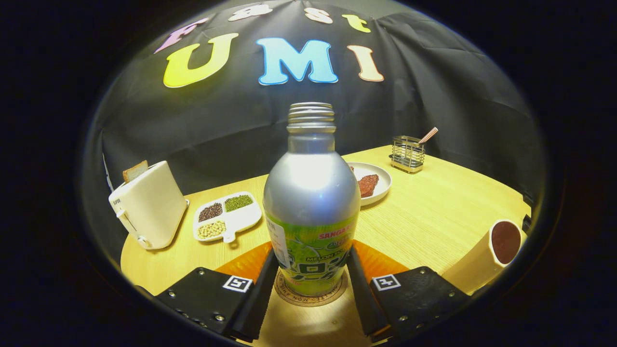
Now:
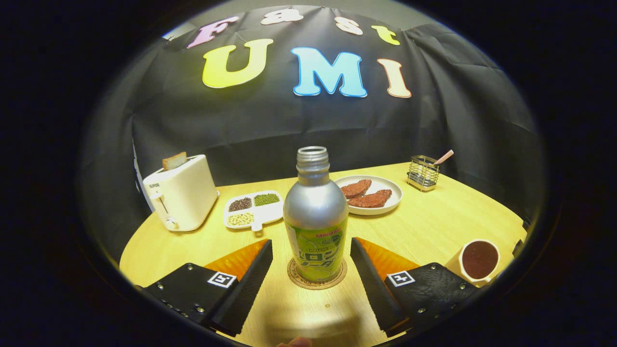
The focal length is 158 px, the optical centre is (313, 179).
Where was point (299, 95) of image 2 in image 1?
[264, 84]
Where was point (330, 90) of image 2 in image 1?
[299, 78]
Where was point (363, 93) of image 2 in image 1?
[334, 79]
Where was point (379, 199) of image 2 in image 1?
[366, 186]
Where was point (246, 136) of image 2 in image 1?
[210, 134]
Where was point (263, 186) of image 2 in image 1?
[233, 188]
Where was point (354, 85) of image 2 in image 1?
[323, 71]
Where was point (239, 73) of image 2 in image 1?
[200, 69]
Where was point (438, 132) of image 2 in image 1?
[415, 114]
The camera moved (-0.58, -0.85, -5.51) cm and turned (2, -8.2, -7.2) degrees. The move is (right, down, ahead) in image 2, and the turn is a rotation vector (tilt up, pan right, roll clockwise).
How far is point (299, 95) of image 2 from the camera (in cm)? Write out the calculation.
Same point in image 1: (264, 84)
Lens distortion: too large to triangulate
Estimated depth ≈ 52.9 cm
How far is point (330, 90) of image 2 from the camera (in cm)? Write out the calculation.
Same point in image 1: (299, 78)
Lens distortion: too large to triangulate
Estimated depth ≈ 55.5 cm
